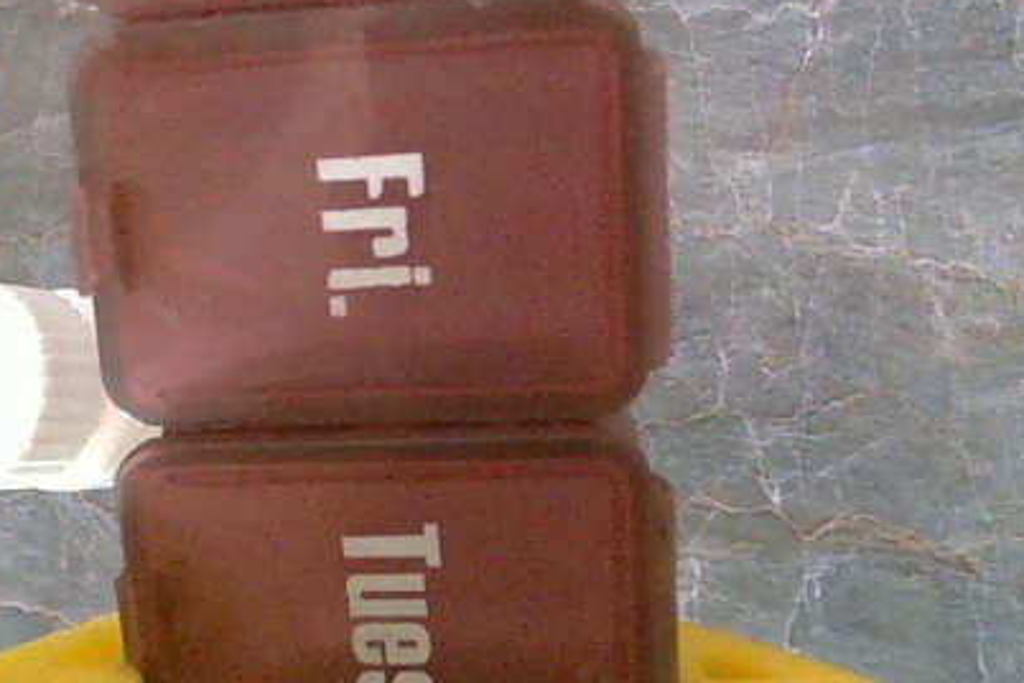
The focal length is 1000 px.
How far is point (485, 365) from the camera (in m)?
0.07
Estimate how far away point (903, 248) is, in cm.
20.2
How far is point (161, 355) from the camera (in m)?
0.07
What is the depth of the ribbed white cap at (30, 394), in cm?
20.1
